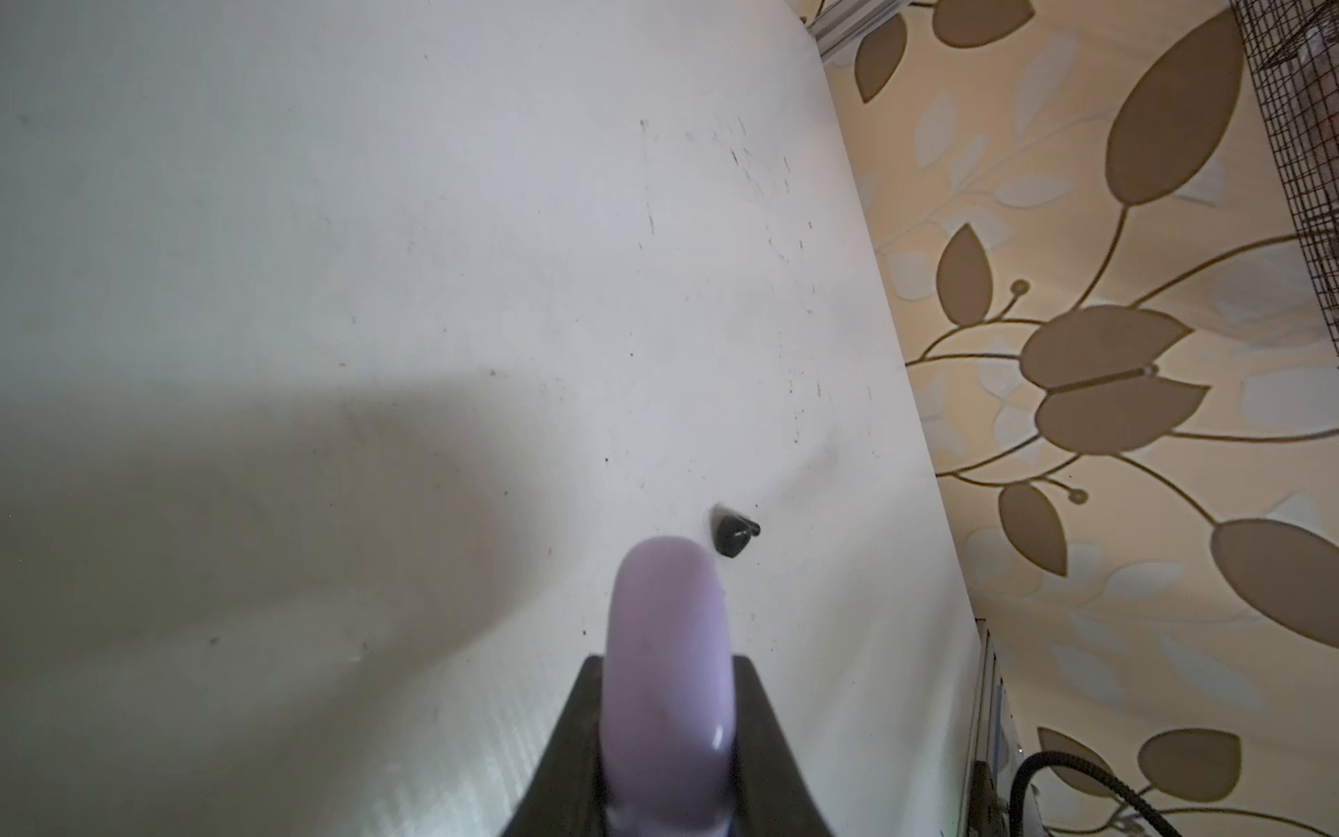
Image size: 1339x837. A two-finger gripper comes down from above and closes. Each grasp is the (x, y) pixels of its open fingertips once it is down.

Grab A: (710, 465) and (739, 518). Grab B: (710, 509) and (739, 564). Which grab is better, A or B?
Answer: B

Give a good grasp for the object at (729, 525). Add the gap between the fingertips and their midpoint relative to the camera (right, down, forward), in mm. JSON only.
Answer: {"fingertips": [[699, 492], [749, 576]], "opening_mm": 47, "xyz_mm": [25, 48, 203]}

